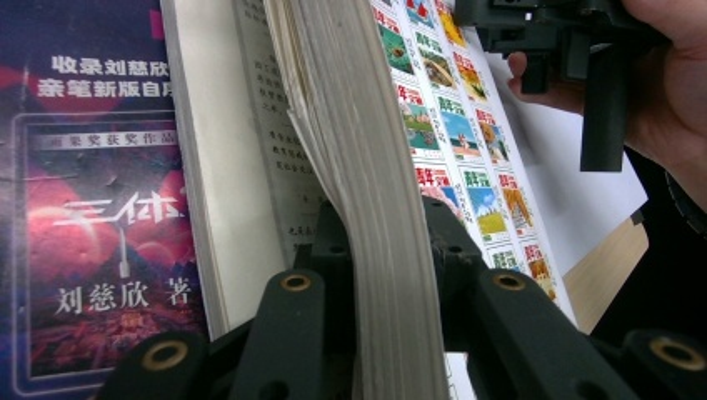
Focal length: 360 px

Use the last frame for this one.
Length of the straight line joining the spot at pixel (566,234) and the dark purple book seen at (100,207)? 286mm
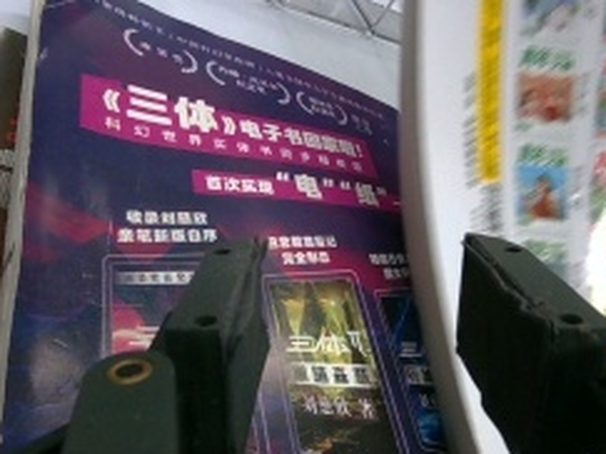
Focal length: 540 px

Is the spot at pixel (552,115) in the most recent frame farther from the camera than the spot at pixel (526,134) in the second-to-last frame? No
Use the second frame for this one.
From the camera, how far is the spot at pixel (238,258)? 95mm
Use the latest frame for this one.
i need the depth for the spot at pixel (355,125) 256mm
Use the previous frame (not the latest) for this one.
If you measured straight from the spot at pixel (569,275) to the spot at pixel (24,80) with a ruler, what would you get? 305mm
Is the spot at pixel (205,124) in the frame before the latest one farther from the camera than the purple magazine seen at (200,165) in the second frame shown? No
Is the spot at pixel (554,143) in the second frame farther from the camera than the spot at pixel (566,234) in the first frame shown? No
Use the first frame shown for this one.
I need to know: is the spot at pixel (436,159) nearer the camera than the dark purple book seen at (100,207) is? No
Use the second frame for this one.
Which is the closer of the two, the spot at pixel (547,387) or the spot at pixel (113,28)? The spot at pixel (547,387)
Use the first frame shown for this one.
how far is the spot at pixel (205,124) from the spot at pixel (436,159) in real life 115mm
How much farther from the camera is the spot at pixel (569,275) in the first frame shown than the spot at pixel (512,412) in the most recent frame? 183mm
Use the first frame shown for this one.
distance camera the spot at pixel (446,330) 78mm
